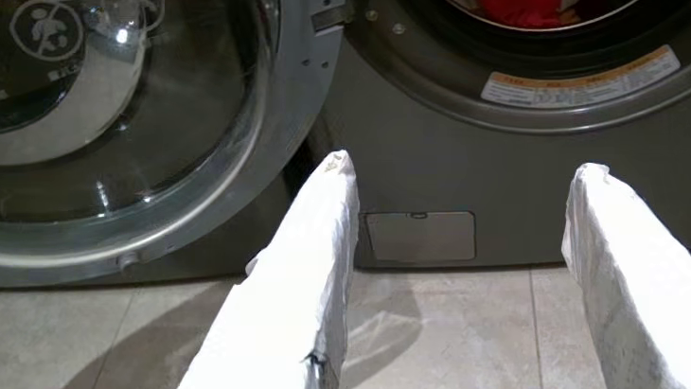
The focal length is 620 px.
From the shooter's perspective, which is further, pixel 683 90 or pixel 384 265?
pixel 384 265

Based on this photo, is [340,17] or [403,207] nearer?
[340,17]

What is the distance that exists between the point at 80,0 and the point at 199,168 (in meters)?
0.198

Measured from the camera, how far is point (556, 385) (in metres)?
0.812

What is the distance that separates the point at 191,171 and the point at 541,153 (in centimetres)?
43.3

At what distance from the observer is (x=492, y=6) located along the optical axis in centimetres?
84.2

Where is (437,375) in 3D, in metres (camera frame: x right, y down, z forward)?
(0.132, 0.257, 0.857)

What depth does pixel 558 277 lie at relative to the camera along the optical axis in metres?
0.931

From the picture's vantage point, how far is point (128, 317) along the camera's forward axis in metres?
1.032

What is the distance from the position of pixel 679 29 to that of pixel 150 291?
0.880 metres

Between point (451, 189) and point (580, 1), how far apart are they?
364mm

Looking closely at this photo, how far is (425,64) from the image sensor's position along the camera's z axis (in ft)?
2.458

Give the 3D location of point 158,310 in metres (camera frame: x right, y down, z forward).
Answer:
(-0.301, 0.191, 1.029)

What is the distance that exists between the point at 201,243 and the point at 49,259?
402 mm

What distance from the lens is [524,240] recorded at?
0.904 m

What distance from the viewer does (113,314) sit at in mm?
1041

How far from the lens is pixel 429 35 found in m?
0.728

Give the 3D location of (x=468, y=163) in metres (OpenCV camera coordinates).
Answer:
(0.164, -0.041, 0.812)

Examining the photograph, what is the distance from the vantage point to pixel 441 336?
901mm

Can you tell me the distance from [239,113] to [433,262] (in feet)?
1.438
